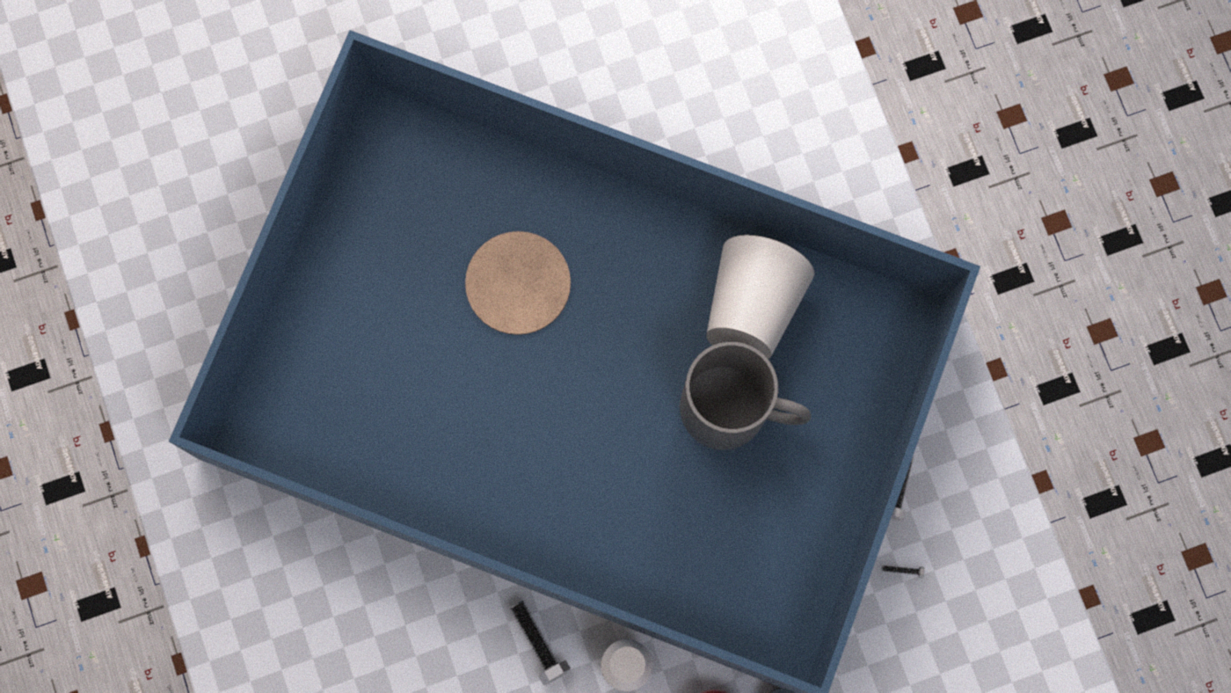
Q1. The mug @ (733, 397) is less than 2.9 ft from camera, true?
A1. no

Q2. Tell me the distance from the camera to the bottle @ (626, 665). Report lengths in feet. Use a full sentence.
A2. The distance between the lens and the bottle @ (626, 665) is 5 ft.

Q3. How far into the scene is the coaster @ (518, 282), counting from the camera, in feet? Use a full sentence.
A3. The depth of the coaster @ (518, 282) is 5 ft.

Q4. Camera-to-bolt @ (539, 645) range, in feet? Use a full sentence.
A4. The distance from the camera to the bolt @ (539, 645) is 5 ft.

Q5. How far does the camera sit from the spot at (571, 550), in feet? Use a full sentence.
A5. From the lens, the spot at (571, 550) is about 5 ft away.

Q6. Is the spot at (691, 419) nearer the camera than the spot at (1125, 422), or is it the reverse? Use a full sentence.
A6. Of the spot at (1125, 422) and the spot at (691, 419), the one nearer the lens is the spot at (691, 419).

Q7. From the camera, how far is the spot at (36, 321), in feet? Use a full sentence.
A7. The estimated depth of the spot at (36, 321) from the camera is 8 ft.

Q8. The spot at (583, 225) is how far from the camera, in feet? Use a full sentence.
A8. Measured from the camera, the spot at (583, 225) is 6 ft away.

